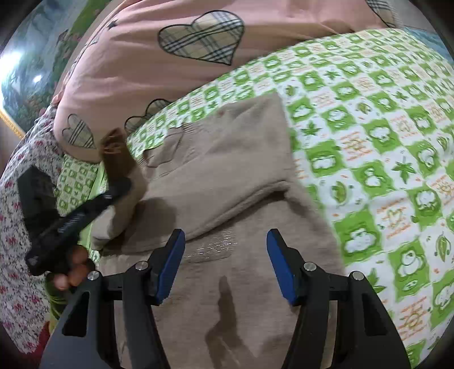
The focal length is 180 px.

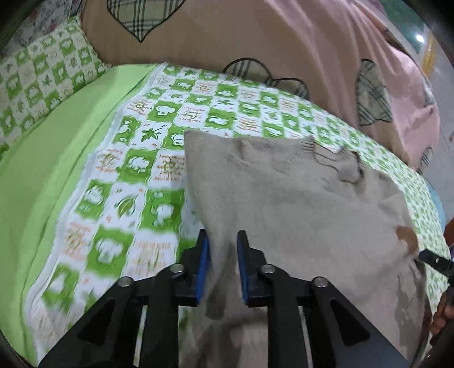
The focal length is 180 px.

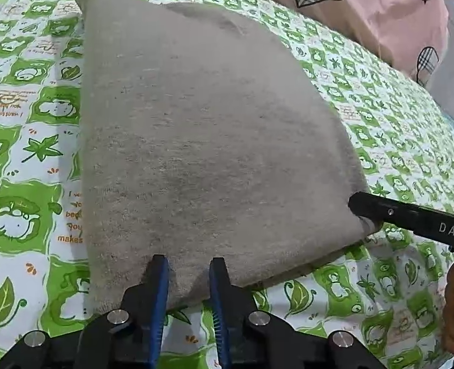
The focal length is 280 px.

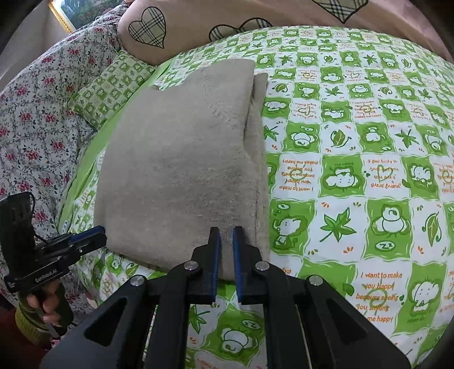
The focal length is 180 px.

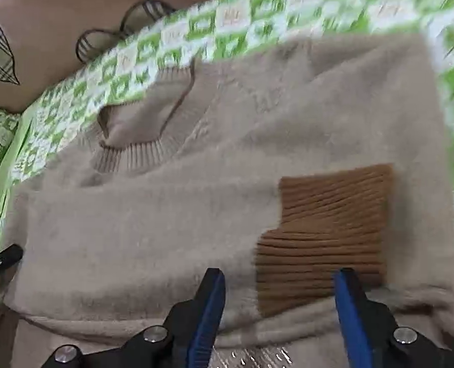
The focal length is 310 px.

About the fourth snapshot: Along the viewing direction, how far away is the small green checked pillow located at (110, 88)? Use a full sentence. The small green checked pillow located at (110, 88) sits about 48 centimetres away.
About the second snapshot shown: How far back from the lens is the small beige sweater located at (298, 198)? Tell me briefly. 17 centimetres.
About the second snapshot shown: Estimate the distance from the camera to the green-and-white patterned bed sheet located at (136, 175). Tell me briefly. Its depth is about 17 centimetres.
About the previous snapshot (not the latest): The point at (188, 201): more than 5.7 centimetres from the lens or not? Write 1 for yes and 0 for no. 1
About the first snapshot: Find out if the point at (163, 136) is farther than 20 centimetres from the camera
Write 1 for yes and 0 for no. 1
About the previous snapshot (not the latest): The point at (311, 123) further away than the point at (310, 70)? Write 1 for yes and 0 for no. 0
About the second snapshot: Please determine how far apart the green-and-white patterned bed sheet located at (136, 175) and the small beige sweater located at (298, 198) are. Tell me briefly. It comes to 17 centimetres.
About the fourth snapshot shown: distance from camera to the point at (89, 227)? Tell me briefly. Estimated at 23 centimetres.
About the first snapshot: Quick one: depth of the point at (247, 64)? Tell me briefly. The point at (247, 64) sits about 34 centimetres away.
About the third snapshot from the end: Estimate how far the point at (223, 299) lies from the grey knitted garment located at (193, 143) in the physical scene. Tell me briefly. My estimate is 8 centimetres.
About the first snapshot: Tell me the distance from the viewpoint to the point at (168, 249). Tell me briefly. I'd estimate 9 centimetres.
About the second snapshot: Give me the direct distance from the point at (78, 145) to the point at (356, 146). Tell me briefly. Estimated: 53 centimetres.
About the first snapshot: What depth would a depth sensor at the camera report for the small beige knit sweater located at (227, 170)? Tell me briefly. I'd estimate 25 centimetres.
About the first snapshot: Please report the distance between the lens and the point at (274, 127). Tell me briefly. Its depth is about 22 centimetres.
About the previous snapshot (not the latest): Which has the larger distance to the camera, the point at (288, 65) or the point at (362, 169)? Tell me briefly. The point at (288, 65) is more distant.
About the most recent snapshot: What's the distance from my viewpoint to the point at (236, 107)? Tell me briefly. The camera is 24 centimetres from the point at (236, 107).
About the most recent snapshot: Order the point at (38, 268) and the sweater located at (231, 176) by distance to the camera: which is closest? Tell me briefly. the sweater located at (231, 176)
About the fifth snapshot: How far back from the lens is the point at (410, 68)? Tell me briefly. I'd say 16 centimetres.
